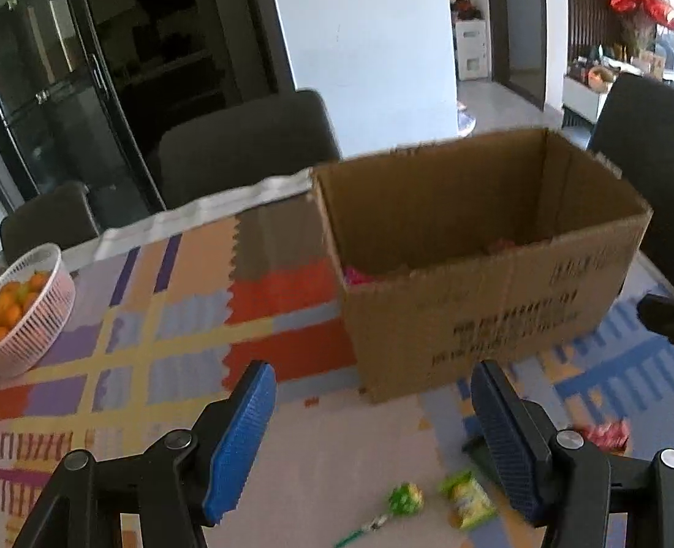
Q: Is the camera more than 2000 millimetres away from point x=366, y=34?
A: no
Q: Depth to point x=296, y=281, please. (in millimeters) Roughly is fine.
A: Along the camera's viewing axis, point x=296, y=281 is 443 millimetres out.
Q: how far away is point x=623, y=525 from the camera in this shot
(in millimeters) Roughly is fine.
A: The camera sees point x=623, y=525 at a depth of 173 millimetres.
Q: So how far is point x=249, y=225 from point x=620, y=241, in millimeters? Roughly is fine.
A: Taking depth into account, point x=249, y=225 and point x=620, y=241 are 481 millimetres apart.
Q: Say how far point x=585, y=5 is from point x=623, y=525. (in millimeters) Roughly is fine.
A: The distance separating point x=585, y=5 and point x=623, y=525 is roughly 2687 millimetres.
Q: Give the 3D distance separating point x=142, y=336 and point x=296, y=281. (in millimeters) Roughly is fine.
A: The distance separating point x=142, y=336 and point x=296, y=281 is roughly 214 millimetres.
